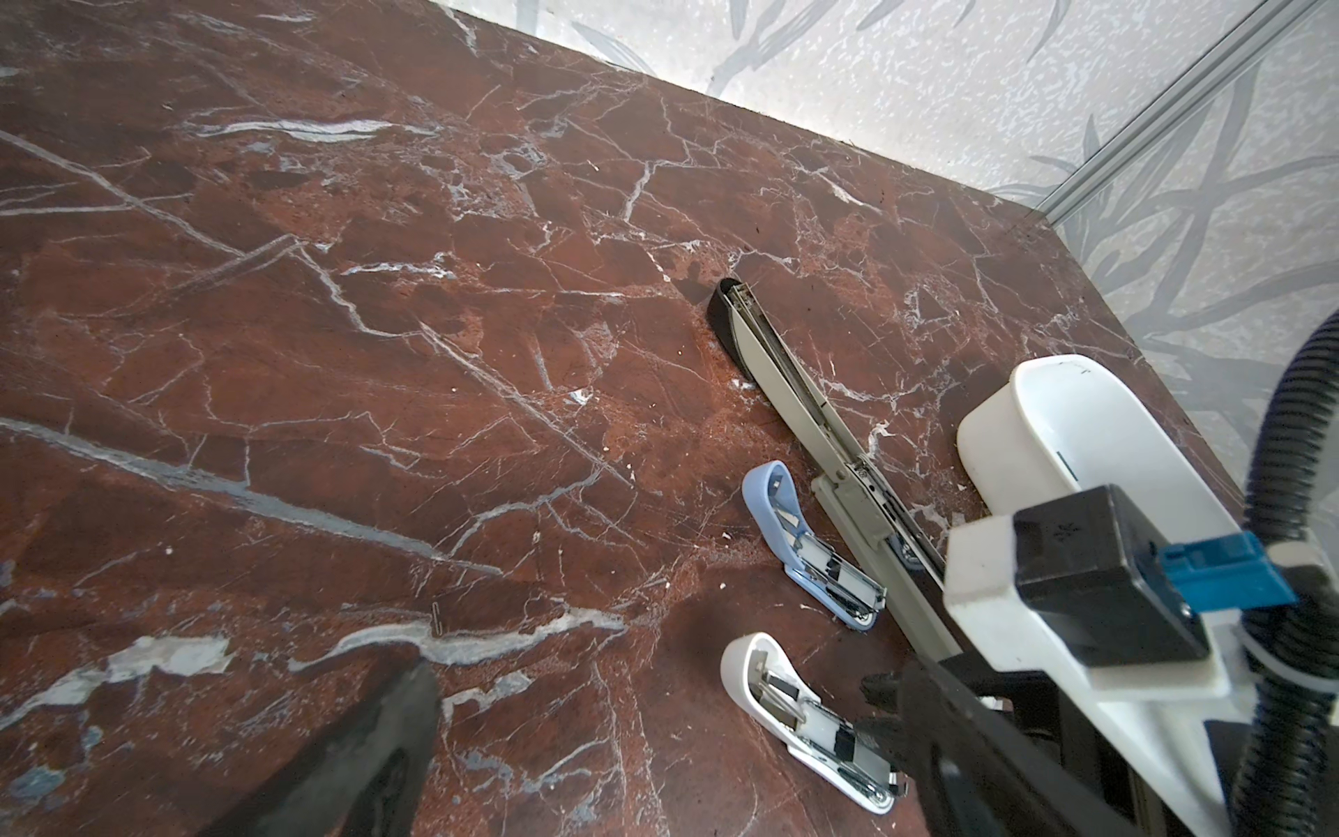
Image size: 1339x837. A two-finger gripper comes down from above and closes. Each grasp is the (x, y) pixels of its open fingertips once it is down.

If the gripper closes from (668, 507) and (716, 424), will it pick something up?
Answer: No

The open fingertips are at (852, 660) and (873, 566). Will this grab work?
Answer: No

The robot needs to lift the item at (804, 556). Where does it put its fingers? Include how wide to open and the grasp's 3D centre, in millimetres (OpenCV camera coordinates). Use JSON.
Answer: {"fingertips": [[776, 596], [808, 510]], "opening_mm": 56, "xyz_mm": [70, 70, 261]}

